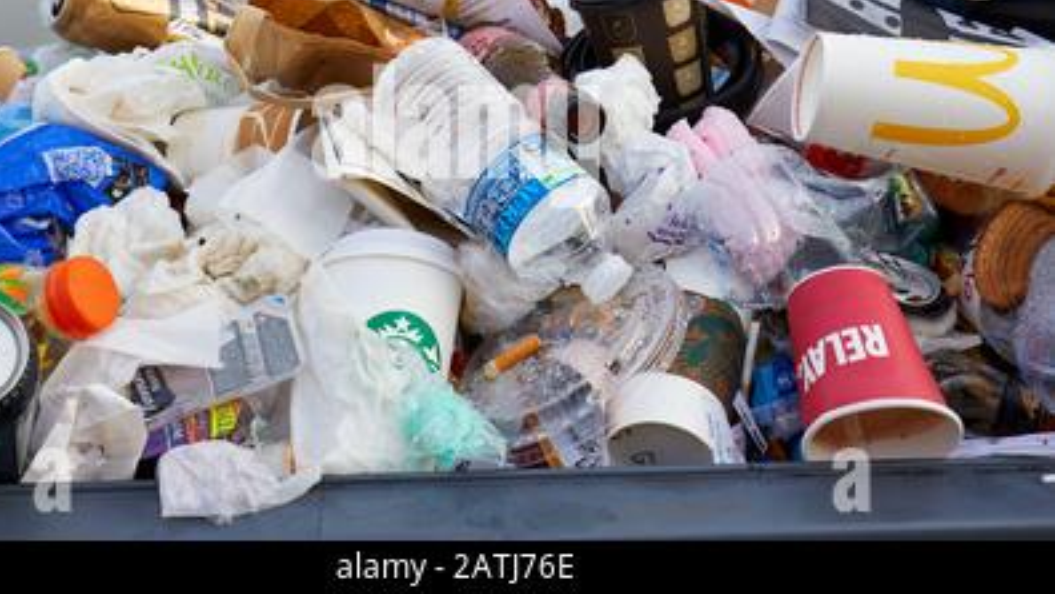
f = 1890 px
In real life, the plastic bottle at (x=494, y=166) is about 196 millimeters long.
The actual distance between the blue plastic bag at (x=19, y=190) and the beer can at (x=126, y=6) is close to 308 millimeters.
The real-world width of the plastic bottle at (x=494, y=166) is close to 76 millimeters.
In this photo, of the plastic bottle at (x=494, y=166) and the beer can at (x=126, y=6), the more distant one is the beer can.
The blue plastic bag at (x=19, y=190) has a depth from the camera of 1177 millimeters.
